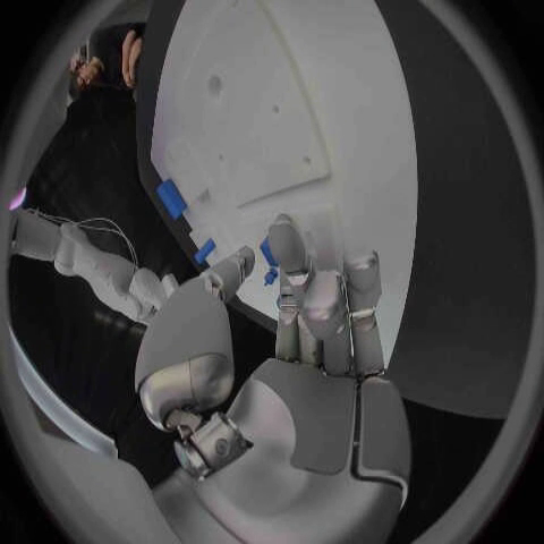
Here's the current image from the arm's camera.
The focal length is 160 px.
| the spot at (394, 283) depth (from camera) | 10.2 centimetres |
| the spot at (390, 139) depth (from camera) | 5.4 centimetres |
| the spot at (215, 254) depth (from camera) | 28.6 centimetres |
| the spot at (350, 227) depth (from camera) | 10.1 centimetres |
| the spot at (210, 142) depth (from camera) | 12.1 centimetres |
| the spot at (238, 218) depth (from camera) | 17.9 centimetres |
